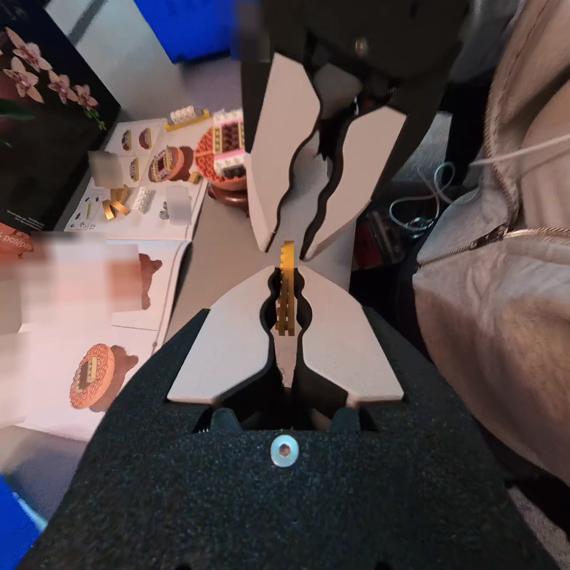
> Which is closer to the camera if you compare the spot at (545, 537) and the spot at (409, 199)? Answer in a sentence.
The spot at (409, 199) is nearer the lens.
> Which is closer to the camera if you compare the spot at (204, 381) and the spot at (505, 74)? Answer in a sentence.
The spot at (204, 381) is nearer the lens.
> Which is closer to the camera if you compare the spot at (307, 28) and the spot at (213, 166)? Answer in a sentence.
The spot at (307, 28) is nearer the lens.
> For the log: distance between the spot at (477, 552) and the spot at (307, 28) in m? Tell me briefly.
roughly 0.16 m
> Camera distance of the spot at (477, 552) in m? Tell me briefly.
0.04 m or so.
